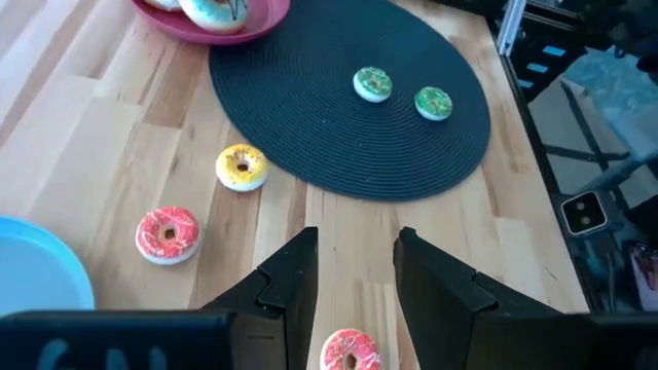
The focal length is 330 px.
Q1. Picture a shutter sliding up over the image from the bottom. Which gets covered first: the white donut at (227, 20) or the yellow donut at (241, 164)?
A1. the yellow donut

Q2. The white donut at (227, 20) would fall on which page of a book spread, left or right, if the image is printed as-is?
A2. left

Q3. If the camera pans steadily, which direction, right or left, makes the white donut at (227, 20) drop out of view soonest?
A3. right

